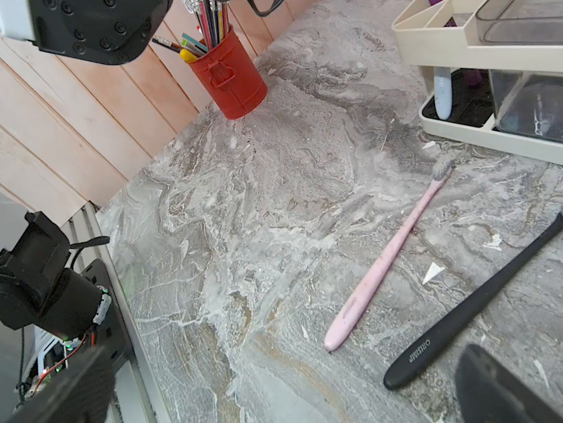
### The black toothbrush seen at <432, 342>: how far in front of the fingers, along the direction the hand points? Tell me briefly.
Close to 102 millimeters.

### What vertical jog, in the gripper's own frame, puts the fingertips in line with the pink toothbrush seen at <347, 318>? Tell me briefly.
The gripper should go 138 millimeters down.

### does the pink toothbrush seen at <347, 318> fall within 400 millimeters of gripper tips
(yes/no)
yes

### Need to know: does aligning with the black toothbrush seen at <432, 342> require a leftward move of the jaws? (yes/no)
no

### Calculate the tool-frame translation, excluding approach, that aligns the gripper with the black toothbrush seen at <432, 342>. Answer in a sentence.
The gripper should go 97 millimeters to the right and 118 millimeters down.

